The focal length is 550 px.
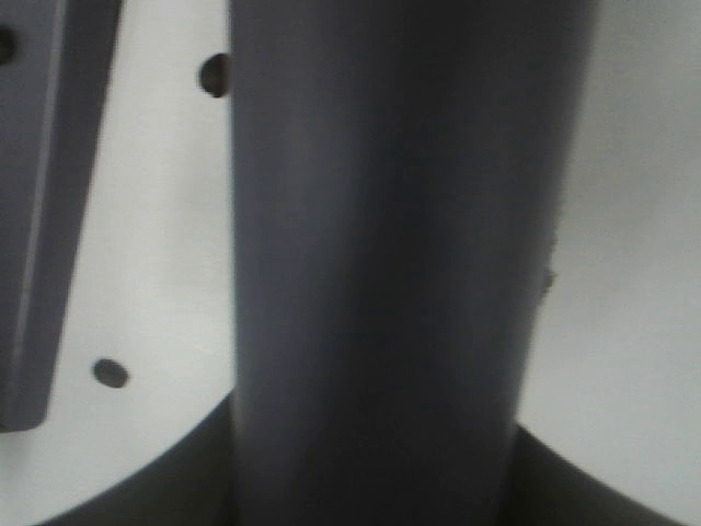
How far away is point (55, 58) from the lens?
129 mm

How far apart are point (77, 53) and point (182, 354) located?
84 millimetres

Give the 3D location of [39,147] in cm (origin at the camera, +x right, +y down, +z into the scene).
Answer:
(-7.7, -2.4, 13.7)

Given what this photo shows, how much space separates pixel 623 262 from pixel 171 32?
0.407 feet

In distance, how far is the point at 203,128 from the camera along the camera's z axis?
13.3cm

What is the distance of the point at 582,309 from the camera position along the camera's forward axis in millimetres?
147

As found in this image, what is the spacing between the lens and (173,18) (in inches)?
4.89

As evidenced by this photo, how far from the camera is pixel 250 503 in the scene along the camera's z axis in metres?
0.069

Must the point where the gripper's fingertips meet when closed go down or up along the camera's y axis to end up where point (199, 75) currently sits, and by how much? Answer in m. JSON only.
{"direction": "up", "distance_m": 0.071}

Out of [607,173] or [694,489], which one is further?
[694,489]

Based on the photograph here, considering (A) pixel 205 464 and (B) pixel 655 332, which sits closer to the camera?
(A) pixel 205 464

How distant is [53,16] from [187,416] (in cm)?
11.4

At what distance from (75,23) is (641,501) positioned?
0.669 ft

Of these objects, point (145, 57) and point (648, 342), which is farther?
point (648, 342)

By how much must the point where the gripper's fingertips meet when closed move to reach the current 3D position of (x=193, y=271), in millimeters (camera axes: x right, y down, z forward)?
(-43, -24, 29)

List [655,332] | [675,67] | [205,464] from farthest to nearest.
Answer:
1. [655,332]
2. [675,67]
3. [205,464]

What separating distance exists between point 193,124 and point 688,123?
11.7cm

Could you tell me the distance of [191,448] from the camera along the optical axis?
0.077 metres

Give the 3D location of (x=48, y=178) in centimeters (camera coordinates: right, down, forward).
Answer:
(-7.7, -1.7, 14.1)

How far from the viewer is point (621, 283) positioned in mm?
144

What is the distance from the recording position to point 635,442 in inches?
6.37

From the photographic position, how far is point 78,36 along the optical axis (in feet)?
0.418

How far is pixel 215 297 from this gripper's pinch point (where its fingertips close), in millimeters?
52

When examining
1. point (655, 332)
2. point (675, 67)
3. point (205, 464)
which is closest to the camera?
point (205, 464)

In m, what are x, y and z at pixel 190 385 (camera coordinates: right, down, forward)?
(-0.048, 0.042, 0.164)

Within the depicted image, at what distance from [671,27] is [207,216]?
0.385 feet

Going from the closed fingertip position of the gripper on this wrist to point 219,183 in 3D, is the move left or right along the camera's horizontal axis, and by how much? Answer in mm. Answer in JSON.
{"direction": "left", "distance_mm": 33}
